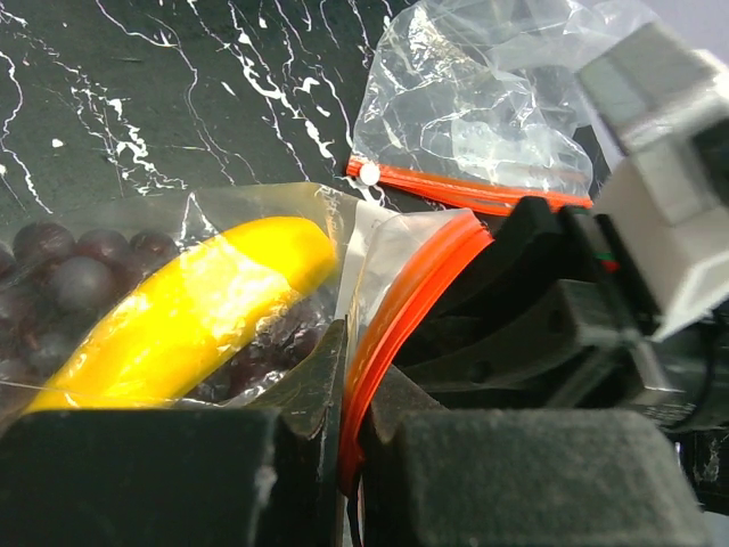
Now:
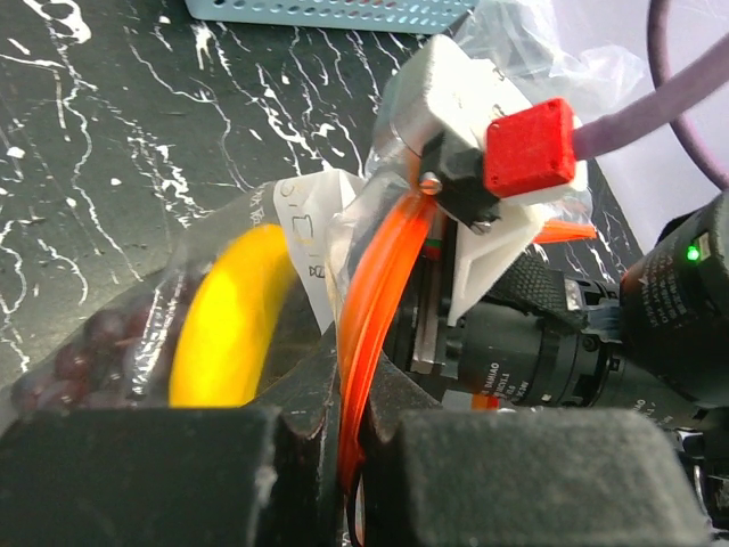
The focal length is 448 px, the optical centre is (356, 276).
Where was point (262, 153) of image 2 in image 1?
[236, 110]
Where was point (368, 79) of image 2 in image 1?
[357, 26]
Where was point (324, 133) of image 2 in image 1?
[307, 89]
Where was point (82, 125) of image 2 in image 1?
[10, 71]
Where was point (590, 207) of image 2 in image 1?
[590, 178]
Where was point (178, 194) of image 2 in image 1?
[136, 159]
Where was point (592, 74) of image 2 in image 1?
[605, 31]
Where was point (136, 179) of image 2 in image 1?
[83, 140]
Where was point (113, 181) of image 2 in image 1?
[54, 143]
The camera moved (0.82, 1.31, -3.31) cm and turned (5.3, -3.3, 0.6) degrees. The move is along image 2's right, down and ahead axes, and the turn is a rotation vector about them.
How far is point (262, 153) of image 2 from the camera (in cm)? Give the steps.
Same point in image 1: (236, 110)
Lens distortion: small
Corrected for the turn = (236, 110) rotated by (-5.3, 3.3, -0.6) degrees = (265, 159)
Parallax in y = 159 - 153 = 6 px, too small to triangulate
Estimated depth ≈ 31.9 cm
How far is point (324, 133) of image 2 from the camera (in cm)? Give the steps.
Same point in image 1: (307, 89)
Lens distortion: small
Corrected for the turn = (307, 89) rotated by (-5.3, 3.3, -0.6) degrees = (333, 137)
Parallax in x = 333 - 324 = 9 px, too small to triangulate
Estimated depth ≈ 35.4 cm
